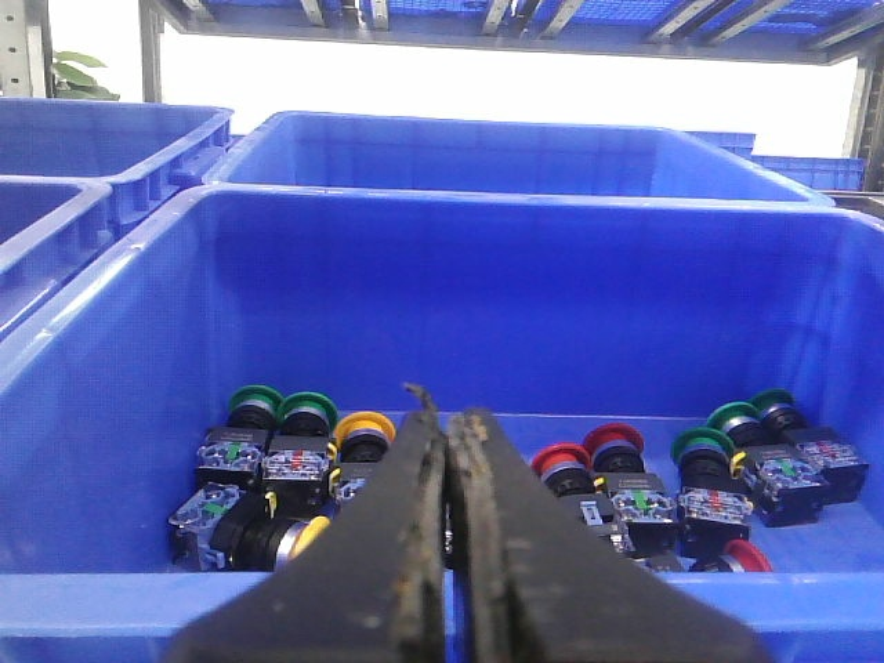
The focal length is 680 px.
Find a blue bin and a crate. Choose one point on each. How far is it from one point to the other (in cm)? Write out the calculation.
Blue bin: pixel (299, 148), depth ≈ 72.8 cm
Crate: pixel (44, 137), depth ≈ 69.6 cm
Difference in the image plane ≈ 25.1 cm
Depth difference = 72.8 - 69.6 = 3.2 cm
Distance = √(difference in the image plane² + depth difference²) = √(25.1² + 3.2²) = 25.3 cm
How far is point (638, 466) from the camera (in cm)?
39.7
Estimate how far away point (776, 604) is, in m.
0.144
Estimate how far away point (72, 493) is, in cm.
24.5
